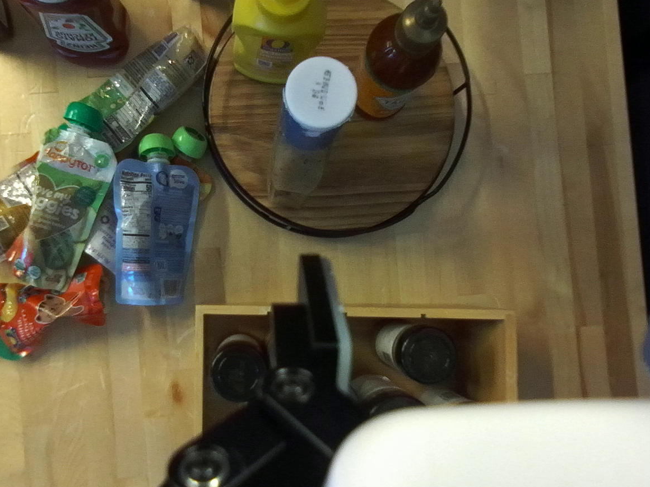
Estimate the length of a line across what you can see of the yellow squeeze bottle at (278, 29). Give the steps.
Actual size ≈ 7.3 cm
Edge pixels: (231, 29), (325, 29)
Size in pixels = 325 − 231 = 94 px
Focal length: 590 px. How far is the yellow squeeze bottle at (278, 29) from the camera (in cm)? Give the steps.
Depth = focal length × actual size / size in pixels = 590 × 7.3 / 94 = 45.8 cm
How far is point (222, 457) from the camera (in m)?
0.104
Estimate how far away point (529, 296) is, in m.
0.569
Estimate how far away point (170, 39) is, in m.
0.527
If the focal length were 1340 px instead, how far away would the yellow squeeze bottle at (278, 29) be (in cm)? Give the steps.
Depth = focal length × actual size / size in pixels = 1340 × 7.3 / 94 = 104.1 cm
